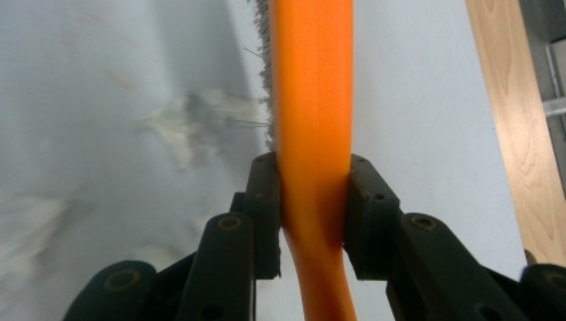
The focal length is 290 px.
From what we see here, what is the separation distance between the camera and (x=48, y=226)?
153 millimetres

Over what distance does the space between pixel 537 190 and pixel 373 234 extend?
0.324 meters

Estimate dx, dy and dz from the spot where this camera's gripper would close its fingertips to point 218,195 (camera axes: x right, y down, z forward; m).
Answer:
(-0.049, 0.016, 0.068)

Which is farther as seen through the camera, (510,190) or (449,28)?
(510,190)

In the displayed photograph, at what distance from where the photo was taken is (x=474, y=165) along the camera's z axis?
0.245m

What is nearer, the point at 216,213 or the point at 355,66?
the point at 216,213

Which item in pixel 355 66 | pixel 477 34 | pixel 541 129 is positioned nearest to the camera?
pixel 355 66

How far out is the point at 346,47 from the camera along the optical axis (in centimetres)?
7.9

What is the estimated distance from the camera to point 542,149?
0.301m

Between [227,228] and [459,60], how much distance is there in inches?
10.15

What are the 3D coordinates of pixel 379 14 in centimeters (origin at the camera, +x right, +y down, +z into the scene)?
(7.4, -11.1, 22.0)

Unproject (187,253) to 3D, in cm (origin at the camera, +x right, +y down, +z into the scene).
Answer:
(-5.7, 5.6, 17.4)

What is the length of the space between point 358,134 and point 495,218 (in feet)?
0.500

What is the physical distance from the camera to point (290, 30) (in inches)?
3.03

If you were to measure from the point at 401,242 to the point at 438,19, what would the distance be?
23.8cm

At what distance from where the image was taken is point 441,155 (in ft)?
0.767

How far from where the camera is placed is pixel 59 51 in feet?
0.520

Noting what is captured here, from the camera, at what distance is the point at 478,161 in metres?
0.246

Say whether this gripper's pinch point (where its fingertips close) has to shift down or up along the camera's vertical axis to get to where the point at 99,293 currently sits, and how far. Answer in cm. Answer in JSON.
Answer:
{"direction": "down", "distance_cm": 1.8}

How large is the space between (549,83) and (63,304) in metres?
1.908

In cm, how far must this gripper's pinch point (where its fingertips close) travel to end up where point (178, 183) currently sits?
9.5

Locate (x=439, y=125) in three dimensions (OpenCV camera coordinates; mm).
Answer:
(128, -28, 234)

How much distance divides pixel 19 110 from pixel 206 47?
106 mm

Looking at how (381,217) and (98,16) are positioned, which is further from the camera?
(98,16)

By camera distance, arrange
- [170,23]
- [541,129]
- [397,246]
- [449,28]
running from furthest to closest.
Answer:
[541,129] > [449,28] > [170,23] > [397,246]

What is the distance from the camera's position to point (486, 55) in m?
0.280

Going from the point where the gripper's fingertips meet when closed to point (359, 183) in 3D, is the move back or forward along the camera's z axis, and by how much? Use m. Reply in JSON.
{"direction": "back", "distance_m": 0.030}
